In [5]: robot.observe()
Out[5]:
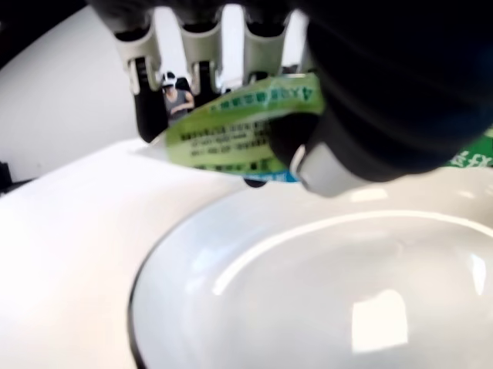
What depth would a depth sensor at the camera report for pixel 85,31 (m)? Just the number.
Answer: 3.74
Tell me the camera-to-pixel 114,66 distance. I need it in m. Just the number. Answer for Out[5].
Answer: 3.79
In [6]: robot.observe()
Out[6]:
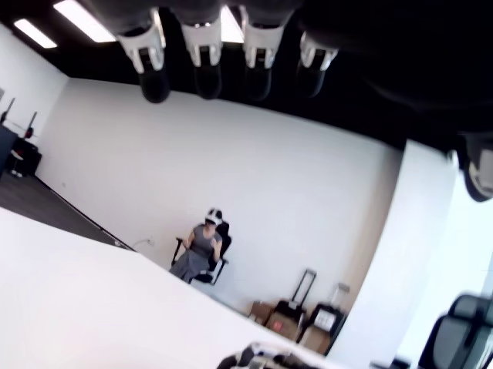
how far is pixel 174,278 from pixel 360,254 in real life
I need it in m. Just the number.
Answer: 2.83
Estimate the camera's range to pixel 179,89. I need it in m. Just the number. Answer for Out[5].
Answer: 3.43
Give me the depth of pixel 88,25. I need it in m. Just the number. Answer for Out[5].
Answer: 3.70
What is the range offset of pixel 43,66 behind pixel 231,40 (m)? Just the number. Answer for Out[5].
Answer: 0.77
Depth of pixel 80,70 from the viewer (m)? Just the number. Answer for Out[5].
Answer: 3.97
